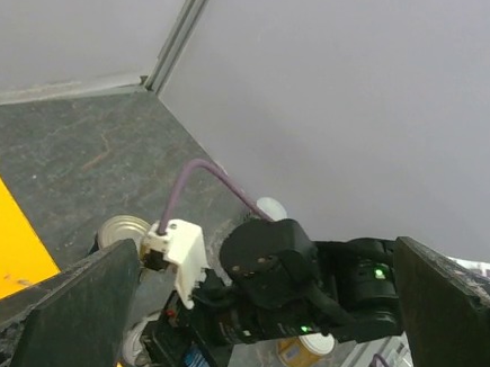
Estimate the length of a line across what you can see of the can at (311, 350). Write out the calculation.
True size ≈ 8.9 cm
Opposite edges: (280, 357), (334, 346)
Size in the image = √((334 − 280)² + (357 − 346)²) = 55 px
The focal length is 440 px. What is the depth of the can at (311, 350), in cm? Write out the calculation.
Distance from the camera = focal length × true size / size in the image = 440 × 8.9 / 55 = 71.2 cm
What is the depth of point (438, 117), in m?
0.741
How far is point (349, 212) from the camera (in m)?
0.877
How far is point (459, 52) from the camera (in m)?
0.698
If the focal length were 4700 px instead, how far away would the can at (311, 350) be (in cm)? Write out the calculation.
Distance from the camera = focal length × true size / size in the image = 4700 × 8.9 / 55 = 760.5 cm
